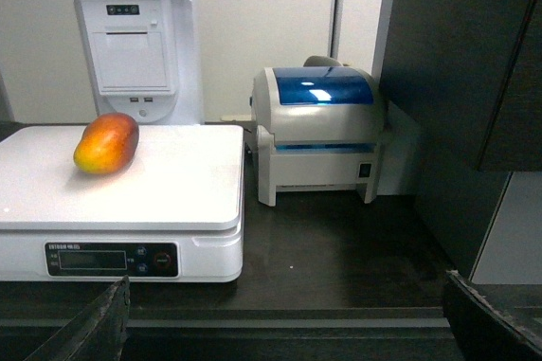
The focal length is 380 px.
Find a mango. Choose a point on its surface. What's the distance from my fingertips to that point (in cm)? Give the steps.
Where the fingertips would meet: at (280, 291), depth ~ 10.1 cm
Mango: at (107, 143), depth ~ 42.9 cm
Forward = object depth - fingertip depth = 42.9 - 10.1 = 32.8 cm
Right of the fingertips ~ -16.4 cm
Down from the fingertips ~ -9.1 cm
Distance = sqrt(forward**2 + right**2 + down**2) = sqrt(32.8**2 + (-16.4)**2 + (-9.1)**2) = 37.8 cm
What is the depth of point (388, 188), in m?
0.574
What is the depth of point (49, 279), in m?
0.388
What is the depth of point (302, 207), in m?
0.561
